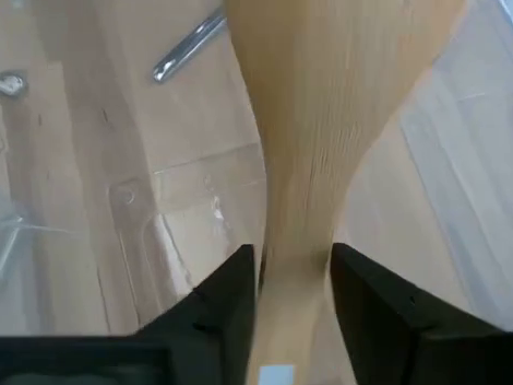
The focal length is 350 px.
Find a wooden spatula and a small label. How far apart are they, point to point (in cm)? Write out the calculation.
Wooden spatula: at (336, 55), depth: about 7.9 cm
Small label: at (283, 377), depth: about 11.3 cm
Difference across the image: about 9.0 cm
Depth difference = 11.3 - 7.9 = 3.4 cm
Total distance = sqrt(difference across the image^2 + depth difference^2) = sqrt(9.0^2 + 3.4^2) = 9.6 cm
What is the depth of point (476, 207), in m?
0.234
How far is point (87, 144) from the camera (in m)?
0.233
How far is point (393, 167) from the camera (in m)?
0.238
